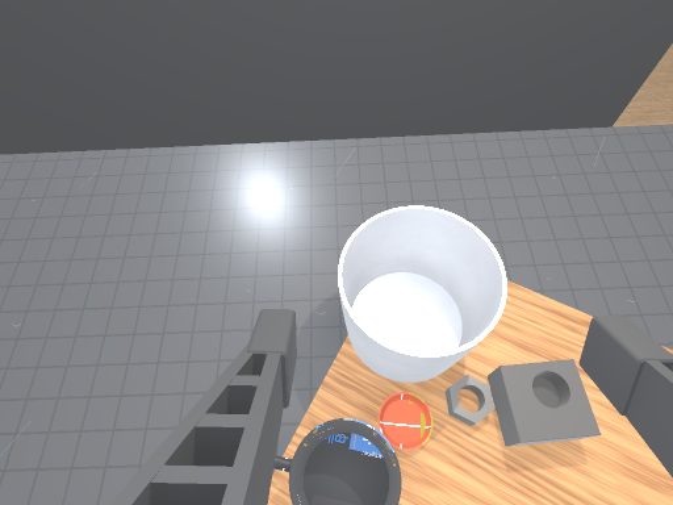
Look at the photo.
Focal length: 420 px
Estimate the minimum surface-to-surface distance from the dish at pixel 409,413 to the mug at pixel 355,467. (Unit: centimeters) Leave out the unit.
0.8
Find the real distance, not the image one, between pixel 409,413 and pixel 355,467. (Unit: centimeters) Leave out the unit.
7.1
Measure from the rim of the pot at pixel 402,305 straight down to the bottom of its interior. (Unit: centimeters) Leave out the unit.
11.7
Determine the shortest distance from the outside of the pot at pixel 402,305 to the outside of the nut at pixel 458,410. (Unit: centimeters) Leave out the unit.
1.4
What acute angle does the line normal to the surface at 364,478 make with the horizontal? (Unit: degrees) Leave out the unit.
90
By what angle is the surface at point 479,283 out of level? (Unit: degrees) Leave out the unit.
87
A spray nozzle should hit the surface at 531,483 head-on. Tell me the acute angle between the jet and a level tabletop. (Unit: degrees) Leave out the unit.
90
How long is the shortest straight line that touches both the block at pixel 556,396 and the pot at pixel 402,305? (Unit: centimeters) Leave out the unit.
3.1
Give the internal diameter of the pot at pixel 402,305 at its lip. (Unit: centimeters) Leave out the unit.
13.2
